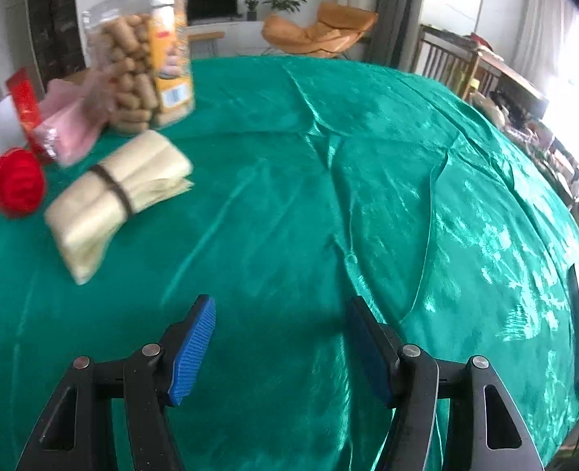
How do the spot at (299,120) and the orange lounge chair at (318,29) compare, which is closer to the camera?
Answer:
The spot at (299,120)
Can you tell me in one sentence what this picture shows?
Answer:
A gripper with two dark fingers reaches over a table covered in a shiny green cloth, with a tan bundle held by a dark band, a red item and a clear jar of nuts toward the left, and an orange-brown chair in the background.
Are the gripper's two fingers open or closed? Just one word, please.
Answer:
Open
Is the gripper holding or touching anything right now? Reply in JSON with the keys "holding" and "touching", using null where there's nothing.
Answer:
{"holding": null, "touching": null}
